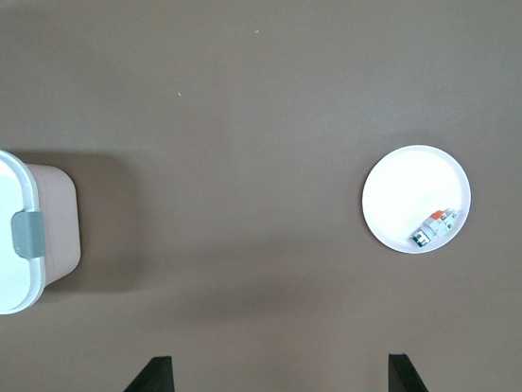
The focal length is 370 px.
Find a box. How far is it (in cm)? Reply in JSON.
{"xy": [23, 236], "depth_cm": 49.6}
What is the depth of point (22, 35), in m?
0.61
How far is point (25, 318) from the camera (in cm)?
68.5
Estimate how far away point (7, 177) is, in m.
0.49
